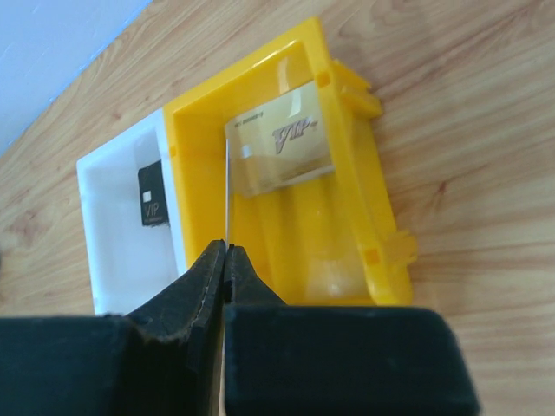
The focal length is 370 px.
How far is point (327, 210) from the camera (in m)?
0.26
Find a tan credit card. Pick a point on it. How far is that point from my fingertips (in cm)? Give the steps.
Where the fingertips would meet: pixel (226, 251), depth ≈ 14.9 cm
Tan credit card: pixel (277, 140), depth ≈ 24.6 cm
Forward = object depth - fingertip depth = 24.6 - 14.9 = 9.7 cm
Right of the fingertips ≈ 2.9 cm
Down from the fingertips ≈ -6.1 cm
Distance = √(forward² + right² + down²) = √(9.7² + 2.9² + (-6.1)²) = 11.8 cm
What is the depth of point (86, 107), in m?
0.47
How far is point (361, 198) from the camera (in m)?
0.17
